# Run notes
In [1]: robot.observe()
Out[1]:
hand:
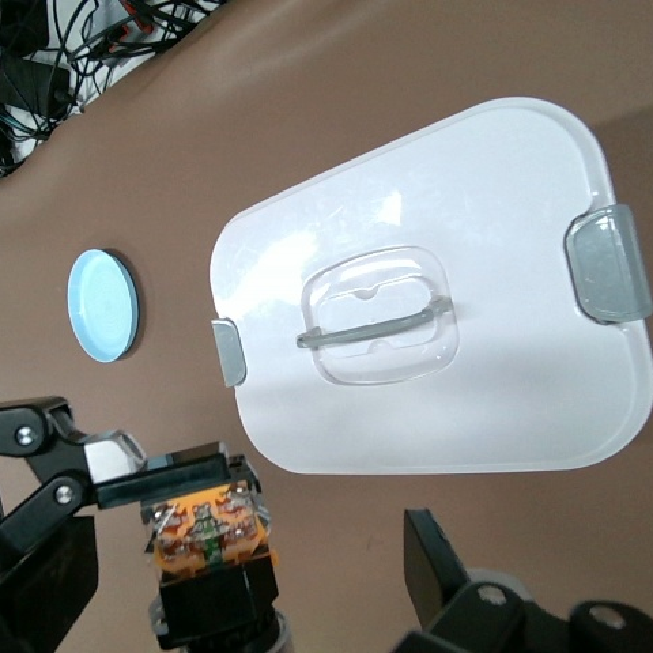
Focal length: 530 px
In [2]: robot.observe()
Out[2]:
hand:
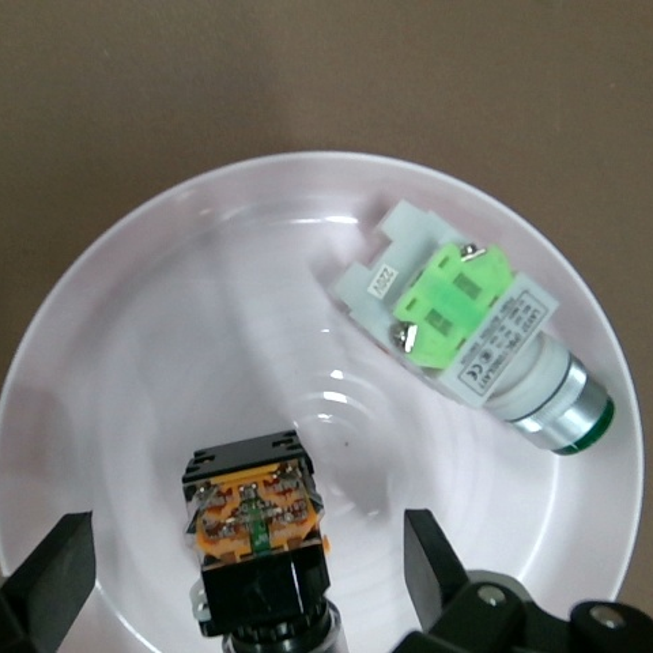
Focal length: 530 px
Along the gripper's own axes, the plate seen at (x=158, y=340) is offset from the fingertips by 1.0 inches to the left, 2.2 inches up and 0.1 inches back.
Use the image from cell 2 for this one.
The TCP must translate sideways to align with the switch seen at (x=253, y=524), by 0.1 inches to the right.
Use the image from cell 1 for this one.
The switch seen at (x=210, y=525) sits 6.4 inches from the camera.
